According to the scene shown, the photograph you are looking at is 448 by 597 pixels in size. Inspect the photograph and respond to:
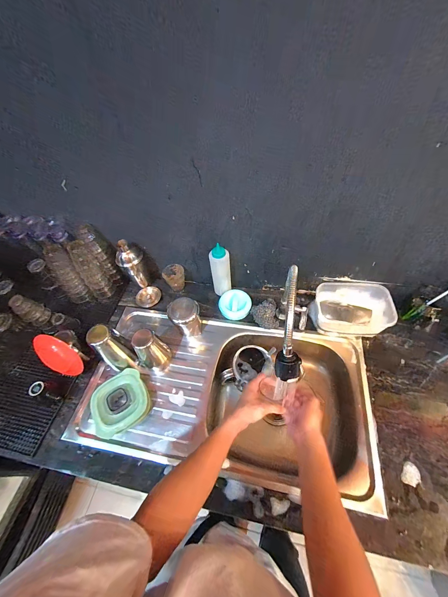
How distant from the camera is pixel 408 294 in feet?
2.222

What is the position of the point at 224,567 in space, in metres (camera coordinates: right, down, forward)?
(0.001, 0.361, 0.322)

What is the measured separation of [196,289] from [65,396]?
19.50 inches

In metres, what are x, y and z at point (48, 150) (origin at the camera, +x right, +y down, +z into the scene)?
(-0.455, -0.382, 0.619)

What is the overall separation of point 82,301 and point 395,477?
38.31 inches

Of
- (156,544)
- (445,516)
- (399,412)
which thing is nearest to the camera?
(156,544)

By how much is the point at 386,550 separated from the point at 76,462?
0.681 meters

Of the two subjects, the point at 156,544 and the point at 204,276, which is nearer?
the point at 156,544

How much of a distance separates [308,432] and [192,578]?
282mm

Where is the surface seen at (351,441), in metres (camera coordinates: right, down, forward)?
(0.309, 0.347, 0.581)

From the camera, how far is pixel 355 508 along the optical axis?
501mm

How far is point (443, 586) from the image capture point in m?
0.963

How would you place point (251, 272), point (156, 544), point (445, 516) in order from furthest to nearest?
point (251, 272), point (445, 516), point (156, 544)

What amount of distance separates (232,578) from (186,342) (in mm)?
515

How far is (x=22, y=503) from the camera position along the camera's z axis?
956 mm

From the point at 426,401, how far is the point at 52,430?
0.945 metres

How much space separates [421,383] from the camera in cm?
62.1

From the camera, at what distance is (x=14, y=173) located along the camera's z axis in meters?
0.708

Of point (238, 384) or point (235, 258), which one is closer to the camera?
point (238, 384)

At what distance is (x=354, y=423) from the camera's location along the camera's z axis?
591 mm

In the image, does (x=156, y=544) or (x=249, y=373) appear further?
(x=249, y=373)

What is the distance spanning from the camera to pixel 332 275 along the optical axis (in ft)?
2.392

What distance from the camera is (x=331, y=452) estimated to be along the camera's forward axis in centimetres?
62.7
